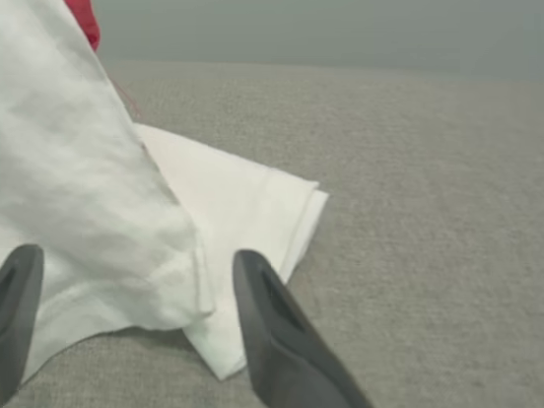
For this image, determine the depth of the spot at (355, 16). Use mm. Tell me briefly.
I'd say 597 millimetres.

I'd like the distance from the camera to the spot at (21, 82). Use mm. Tell me briefly.
112 millimetres from the camera.

which of the spot at (168, 91) and the spot at (532, 216) does the camera see from farther away
Tell me briefly.
That's the spot at (168, 91).

